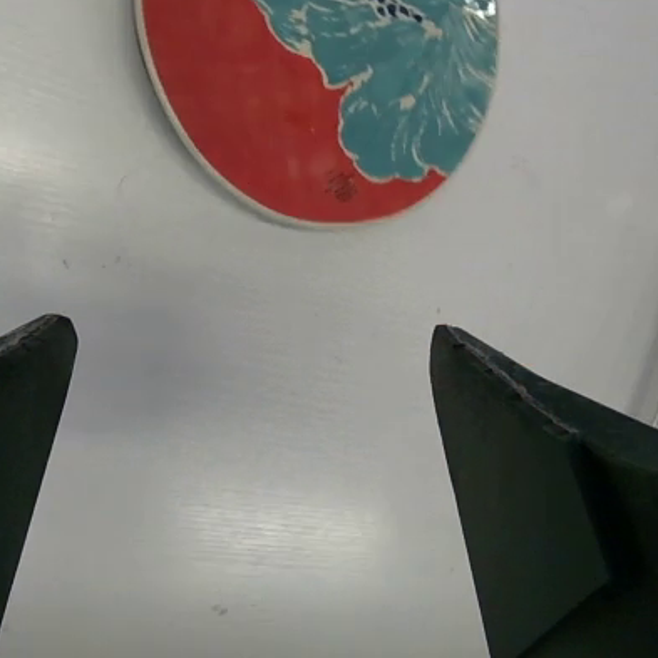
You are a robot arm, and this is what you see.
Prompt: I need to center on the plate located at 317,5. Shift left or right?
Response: Right.

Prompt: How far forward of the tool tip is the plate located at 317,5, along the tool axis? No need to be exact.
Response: 24 centimetres.

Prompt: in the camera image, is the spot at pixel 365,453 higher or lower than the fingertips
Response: Lower.

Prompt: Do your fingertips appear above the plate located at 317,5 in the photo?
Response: No.

